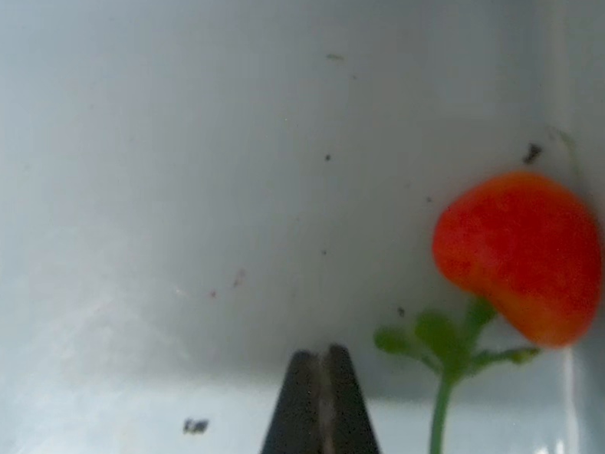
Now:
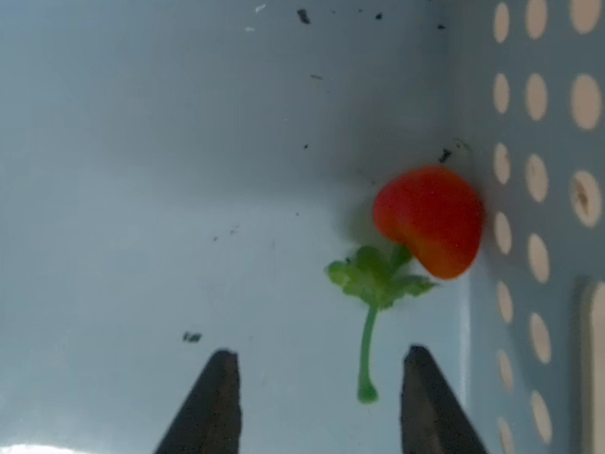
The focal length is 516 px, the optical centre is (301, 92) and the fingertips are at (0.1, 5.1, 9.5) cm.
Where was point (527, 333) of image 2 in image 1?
out of view
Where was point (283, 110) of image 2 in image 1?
[289, 109]
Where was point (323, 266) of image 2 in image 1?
[370, 332]
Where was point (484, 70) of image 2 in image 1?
[584, 26]
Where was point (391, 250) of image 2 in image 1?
[466, 305]
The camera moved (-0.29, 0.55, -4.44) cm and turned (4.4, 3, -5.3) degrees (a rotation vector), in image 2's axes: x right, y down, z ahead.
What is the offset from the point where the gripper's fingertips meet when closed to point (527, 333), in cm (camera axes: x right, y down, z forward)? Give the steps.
In image 1: out of view, so can't triangulate
Estimated depth ≈ 11.5 cm
Right of the camera ≈ 5.0 cm
Down from the camera ≈ 5.0 cm
Offset = (right, down, depth) - fingertips = (5.0, 5.0, 11.5) - (0.1, 5.1, 9.5) = (4.9, -0.1, 2.0) cm
Between the fingers? no
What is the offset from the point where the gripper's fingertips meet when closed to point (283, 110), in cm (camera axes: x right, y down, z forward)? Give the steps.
In image 1: (289, 109)
Lens distortion: small
Corrected for the turn = (289, 109) rotated by (-4.4, -3, 5.3) degrees = (258, 146)
Shift in y = 146 - 110 = 36 px
Pixels from centre = 146 - 92 = 54 px
Depth = (focal length · move down - pixels from centre · move ahead) / shift = (516 · 0.55 - 54 · (-4.44)) / 36 = (283.8 - (-239.76)) / 36 = 523.56 / 36 = 14.5 cm
Right of the camera = (x - centre x) · depth / focal length = (283 - 301) · 14.5 / 516 = -0.5 cm
Down from the camera = (y - centre y) · depth / focal length = (110 - 92) · 14.5 / 516 = 0.5 cm
Offset = (right, down, depth) - fingertips = (-0.5, 0.5, 14.5) - (0.1, 5.1, 9.5) = (-0.6, -4.6, 5.0) cm
Between the fingers? no
